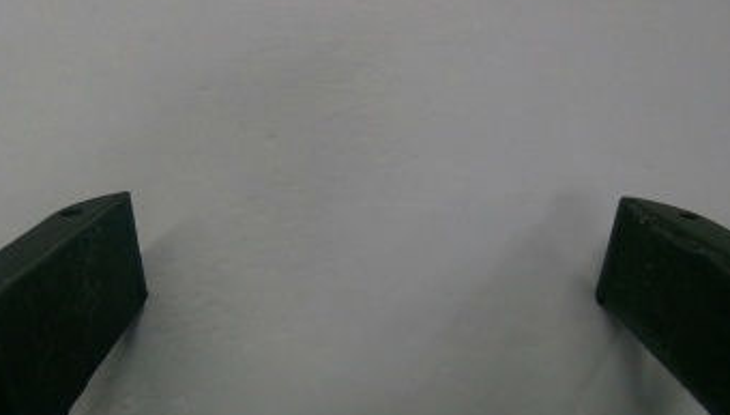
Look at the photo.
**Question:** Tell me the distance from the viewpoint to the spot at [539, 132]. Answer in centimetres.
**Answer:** It's roughly 11.8 cm from the lens.

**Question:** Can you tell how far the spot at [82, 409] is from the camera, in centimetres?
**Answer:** Approximately 8.3 cm.

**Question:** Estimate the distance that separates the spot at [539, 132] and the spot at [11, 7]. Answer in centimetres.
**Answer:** They're about 14.4 cm apart.

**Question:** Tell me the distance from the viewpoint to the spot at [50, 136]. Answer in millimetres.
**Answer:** It's about 107 mm away.

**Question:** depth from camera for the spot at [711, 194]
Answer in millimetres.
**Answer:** 114 mm from the camera.

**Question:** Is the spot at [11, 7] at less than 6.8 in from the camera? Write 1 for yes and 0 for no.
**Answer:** 1

